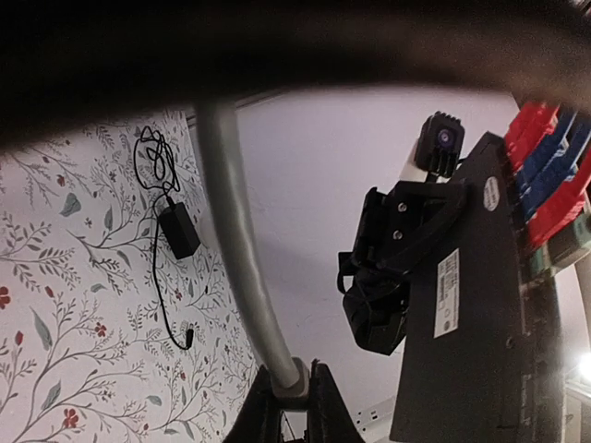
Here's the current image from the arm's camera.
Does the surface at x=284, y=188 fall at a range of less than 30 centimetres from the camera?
no
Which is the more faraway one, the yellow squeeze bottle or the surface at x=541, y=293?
I don't see the yellow squeeze bottle anywhere in the frame.
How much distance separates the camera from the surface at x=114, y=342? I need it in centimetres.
23.8 centimetres
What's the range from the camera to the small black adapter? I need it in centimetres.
42.7 centimetres
